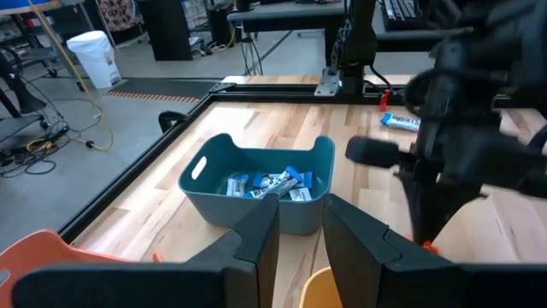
point 450,111 camera range: 25cm.
dist point 98,177 to point 217,70: 205cm.
deeper object, point 98,177 vs point 83,258: Point 98,177.
point 178,85 depth from viewpoint: 330cm.
camera proximity point 26,102 vs point 475,143: Point 475,143.
dist point 450,111 to point 83,258: 43cm.
depth at point 217,70: 354cm.
point 26,102 to point 475,143 straight line: 400cm.
